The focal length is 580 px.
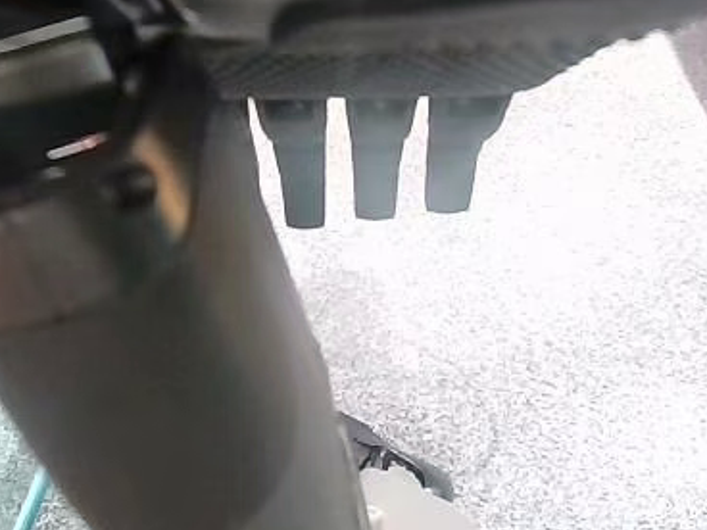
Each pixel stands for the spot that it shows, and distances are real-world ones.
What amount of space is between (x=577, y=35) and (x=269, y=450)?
0.062 meters

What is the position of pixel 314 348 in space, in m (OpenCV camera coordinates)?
(-0.006, 0.012, 0.086)

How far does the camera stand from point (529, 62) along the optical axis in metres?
0.068

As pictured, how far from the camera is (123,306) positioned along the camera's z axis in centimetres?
6.0

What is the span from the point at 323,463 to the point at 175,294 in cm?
4.0

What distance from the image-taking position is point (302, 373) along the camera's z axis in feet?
0.267

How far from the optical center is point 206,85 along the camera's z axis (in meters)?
0.065

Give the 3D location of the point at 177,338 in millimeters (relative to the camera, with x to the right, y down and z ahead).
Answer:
(-20, 8, 64)

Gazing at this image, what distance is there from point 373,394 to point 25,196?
564 mm

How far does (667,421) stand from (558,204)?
0.793 ft

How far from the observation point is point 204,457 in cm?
7.3

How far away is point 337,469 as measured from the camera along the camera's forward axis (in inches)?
3.60

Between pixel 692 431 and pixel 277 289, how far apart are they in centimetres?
62.7

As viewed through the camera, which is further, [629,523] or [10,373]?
[629,523]

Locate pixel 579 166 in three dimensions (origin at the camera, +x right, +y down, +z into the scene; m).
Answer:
(0.251, -0.112, 0.659)

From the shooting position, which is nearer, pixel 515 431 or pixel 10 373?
pixel 10 373

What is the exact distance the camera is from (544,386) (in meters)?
0.596

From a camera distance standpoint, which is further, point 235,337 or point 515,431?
point 515,431

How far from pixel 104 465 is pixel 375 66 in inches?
2.28

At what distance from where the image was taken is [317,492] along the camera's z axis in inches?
3.45

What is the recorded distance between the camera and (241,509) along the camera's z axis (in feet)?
0.261
